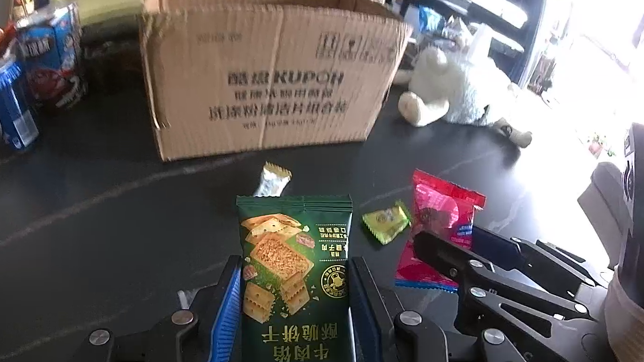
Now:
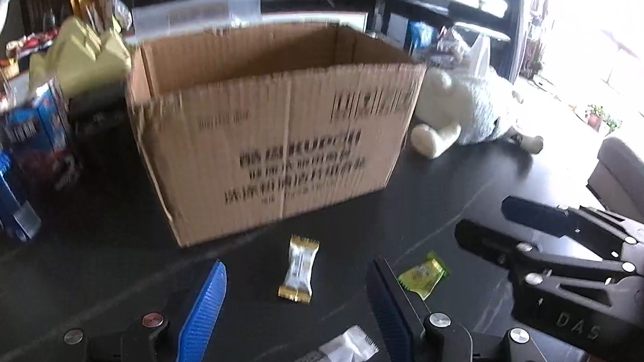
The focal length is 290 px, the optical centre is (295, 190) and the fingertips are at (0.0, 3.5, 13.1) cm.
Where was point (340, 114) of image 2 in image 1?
[325, 52]
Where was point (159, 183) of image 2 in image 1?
[153, 89]
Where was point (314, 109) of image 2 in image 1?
[300, 43]
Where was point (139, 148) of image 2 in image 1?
[142, 54]
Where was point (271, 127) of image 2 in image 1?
[260, 52]
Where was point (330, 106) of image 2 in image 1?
[316, 44]
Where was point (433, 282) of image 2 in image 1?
[397, 228]
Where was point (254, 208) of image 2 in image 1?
[235, 131]
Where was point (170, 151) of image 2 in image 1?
[167, 58]
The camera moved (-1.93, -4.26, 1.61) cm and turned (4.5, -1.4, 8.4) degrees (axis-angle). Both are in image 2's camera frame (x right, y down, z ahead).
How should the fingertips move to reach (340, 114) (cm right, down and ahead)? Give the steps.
In image 1: (325, 52)
Lens distortion: too large to triangulate
Depth ≈ 21.3 cm
Right of the camera ≈ 3.4 cm
Down from the camera ≈ -5.8 cm
From the fingertips = (right, down, depth) − fingertips = (3.4, -5.8, 21.3) − (0.0, 3.5, 13.1) = (3.4, -9.3, 8.2) cm
Is that point where the fingertips would close? no
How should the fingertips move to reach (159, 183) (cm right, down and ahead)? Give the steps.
In image 1: (153, 89)
Lens distortion: too large to triangulate
Depth ≈ 19.1 cm
Right of the camera ≈ -9.7 cm
Down from the camera ≈ -0.5 cm
From the fingertips = (right, down, depth) − fingertips = (-9.7, -0.5, 19.1) − (0.0, 3.5, 13.1) = (-9.7, -4.0, 6.0) cm
Is that point where the fingertips would close? no
